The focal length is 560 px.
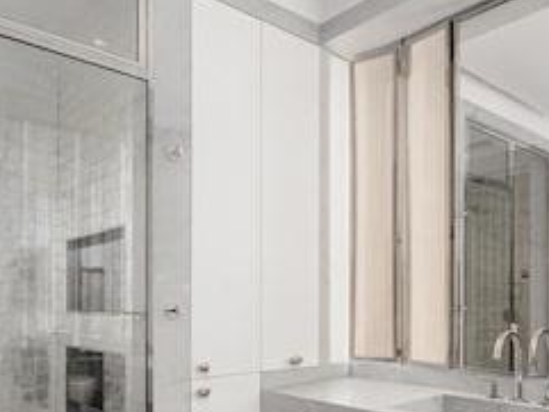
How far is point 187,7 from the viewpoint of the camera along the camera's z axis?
2400 millimetres

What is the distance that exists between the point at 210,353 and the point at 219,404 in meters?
0.22

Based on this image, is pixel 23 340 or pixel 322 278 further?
pixel 322 278

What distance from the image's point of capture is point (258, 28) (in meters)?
2.64

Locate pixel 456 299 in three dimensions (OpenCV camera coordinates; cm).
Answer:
(81, 43, 246)

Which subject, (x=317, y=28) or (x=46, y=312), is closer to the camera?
(x=46, y=312)

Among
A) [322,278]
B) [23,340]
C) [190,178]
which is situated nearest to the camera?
[23,340]

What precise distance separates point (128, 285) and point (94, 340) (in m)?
0.24

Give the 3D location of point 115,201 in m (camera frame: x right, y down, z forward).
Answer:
(-0.58, 0.00, 2.10)

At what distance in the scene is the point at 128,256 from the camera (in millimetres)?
2108

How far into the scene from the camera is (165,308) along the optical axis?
2145 millimetres

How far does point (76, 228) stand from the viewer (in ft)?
6.50

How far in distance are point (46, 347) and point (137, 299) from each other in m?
0.37

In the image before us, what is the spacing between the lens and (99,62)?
2.14 meters

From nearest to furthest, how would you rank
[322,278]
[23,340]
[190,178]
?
[23,340], [190,178], [322,278]

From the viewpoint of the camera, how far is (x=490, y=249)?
7.77ft

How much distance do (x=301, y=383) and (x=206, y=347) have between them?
0.58 metres

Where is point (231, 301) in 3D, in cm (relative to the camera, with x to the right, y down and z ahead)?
(-18, 42, 235)

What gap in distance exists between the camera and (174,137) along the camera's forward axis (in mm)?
2268

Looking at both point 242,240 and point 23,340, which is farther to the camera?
point 242,240

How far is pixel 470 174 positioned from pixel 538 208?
0.37 m

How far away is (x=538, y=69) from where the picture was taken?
2290 mm

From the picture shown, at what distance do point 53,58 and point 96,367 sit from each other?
3.52 ft
